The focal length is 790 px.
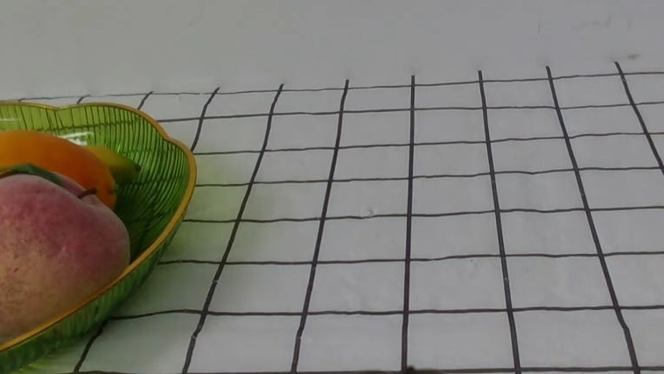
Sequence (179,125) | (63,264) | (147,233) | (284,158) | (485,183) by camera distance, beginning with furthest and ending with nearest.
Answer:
(179,125) > (284,158) > (485,183) > (147,233) > (63,264)

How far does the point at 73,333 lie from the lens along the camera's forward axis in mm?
351

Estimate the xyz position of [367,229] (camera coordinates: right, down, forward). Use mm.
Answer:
(19, 23, 427)

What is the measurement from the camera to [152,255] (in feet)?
1.205

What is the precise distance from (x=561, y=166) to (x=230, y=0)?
0.837 feet

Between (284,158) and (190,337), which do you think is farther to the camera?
(284,158)

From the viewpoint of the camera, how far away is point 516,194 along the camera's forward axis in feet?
1.447

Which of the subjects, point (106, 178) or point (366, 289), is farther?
point (106, 178)

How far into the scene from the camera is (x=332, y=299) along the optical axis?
1.248ft

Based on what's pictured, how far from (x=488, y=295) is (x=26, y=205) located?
0.209 m

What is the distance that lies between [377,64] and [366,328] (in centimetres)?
26.8

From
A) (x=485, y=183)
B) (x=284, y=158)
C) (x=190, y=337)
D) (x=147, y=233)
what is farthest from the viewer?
(x=284, y=158)

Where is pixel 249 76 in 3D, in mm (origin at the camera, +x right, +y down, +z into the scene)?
(-60, -81, 592)

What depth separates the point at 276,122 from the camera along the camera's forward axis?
54.3 centimetres

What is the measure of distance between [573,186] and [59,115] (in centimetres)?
31.3

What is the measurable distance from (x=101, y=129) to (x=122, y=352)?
175 millimetres

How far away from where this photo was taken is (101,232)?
353 mm

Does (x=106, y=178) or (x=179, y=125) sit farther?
(x=179, y=125)

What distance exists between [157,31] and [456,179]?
0.251 metres

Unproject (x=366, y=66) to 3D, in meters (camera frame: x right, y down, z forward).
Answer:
(0.025, -0.088, 0.581)

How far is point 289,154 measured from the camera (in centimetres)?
50.4

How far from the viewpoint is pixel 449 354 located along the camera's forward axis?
0.341m

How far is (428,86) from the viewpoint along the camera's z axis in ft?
1.852
